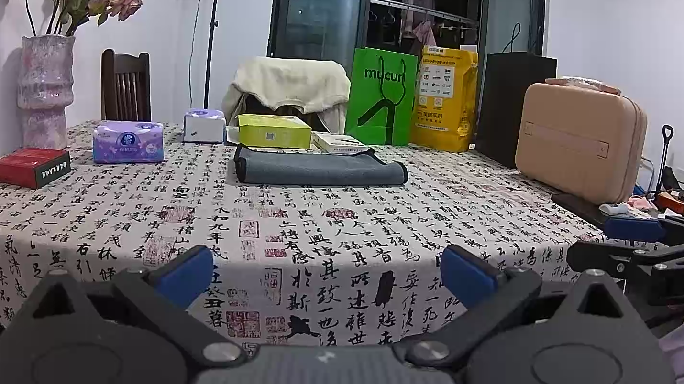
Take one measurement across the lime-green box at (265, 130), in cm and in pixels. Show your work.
Real size ≈ 17.0 cm
Endpoints: (238, 129), (311, 133)
Size in the image = √((311 - 238)² + (133 - 129)²) = 73 px
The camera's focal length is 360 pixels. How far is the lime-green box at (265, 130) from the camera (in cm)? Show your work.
Distance from the camera = focal length · real size / size in the image = 360 · 17.0 / 73 = 83.8 cm
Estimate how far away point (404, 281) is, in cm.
35.8
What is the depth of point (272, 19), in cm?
223.3
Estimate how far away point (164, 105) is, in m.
1.718
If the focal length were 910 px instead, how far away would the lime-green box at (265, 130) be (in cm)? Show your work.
Distance from the camera = focal length · real size / size in the image = 910 · 17.0 / 73 = 211.9 cm
